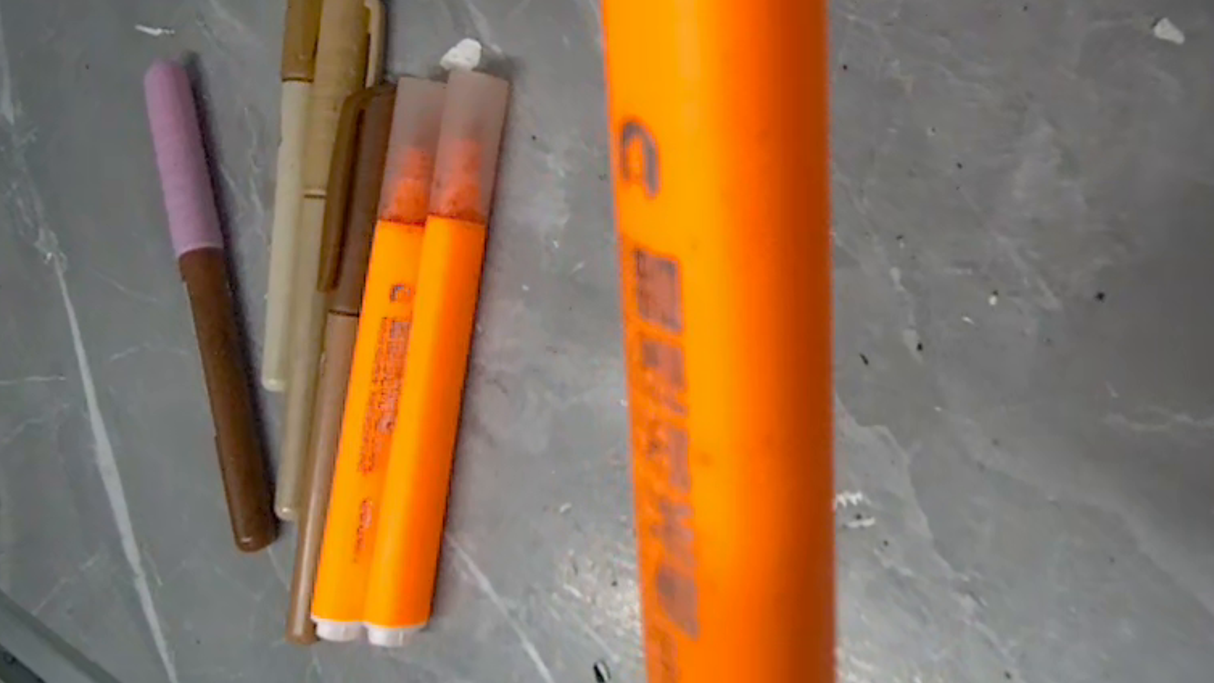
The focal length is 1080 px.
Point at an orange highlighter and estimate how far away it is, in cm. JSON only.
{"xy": [416, 490], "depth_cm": 26.5}
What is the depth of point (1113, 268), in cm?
21.3
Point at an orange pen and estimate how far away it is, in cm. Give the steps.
Pixel: (726, 335)
Edges: (615, 186), (826, 183)
Size in the image = √((826 − 615)² + (186 − 183)²) = 211 px
Real size ≈ 1.4 cm
Distance = focal length × real size / size in the image = 1080 × 1.4 / 211 = 7.2 cm
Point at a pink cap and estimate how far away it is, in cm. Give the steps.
Pixel: (169, 87)
Edges: (164, 61), (198, 250)
Size in the image = √((198 − 164)² + (250 − 61)²) = 192 px
Real size ≈ 5.7 cm
Distance = focal length × real size / size in the image = 1080 × 5.7 / 192 = 32.1 cm
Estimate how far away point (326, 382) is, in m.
0.281
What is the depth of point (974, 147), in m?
0.228
